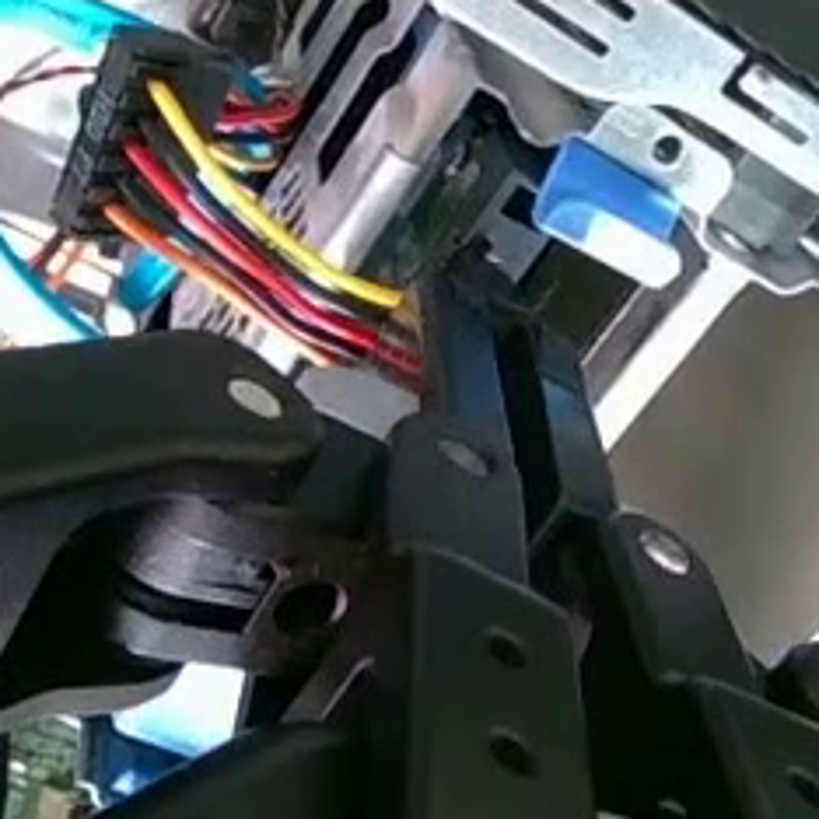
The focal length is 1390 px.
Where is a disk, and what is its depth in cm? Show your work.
Pixel: (607, 211)
Opposite edges: (543, 173), (675, 245)
Apparent size = sqrt((675 - 543)^2 + (245 - 173)^2) = 150 px
Physical size ≈ 1.7 cm
Depth = focal length * physical size / apparent size = 1390 * 1.7 / 150 = 15.8 cm
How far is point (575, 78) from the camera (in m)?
0.14
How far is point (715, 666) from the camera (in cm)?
11.3
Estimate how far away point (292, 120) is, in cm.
21.1
